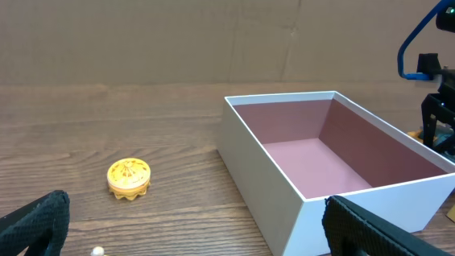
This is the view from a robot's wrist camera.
Input: Before I do anything, I need to know how wide the yellow round toy is. Give it in centimeters. No need to be exact. Return JSON.
Output: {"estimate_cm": 5}
Input: Estimate depth: the yellow round toy. Give it in centimeters. No need to be exact. Return JSON.
Output: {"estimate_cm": 32}
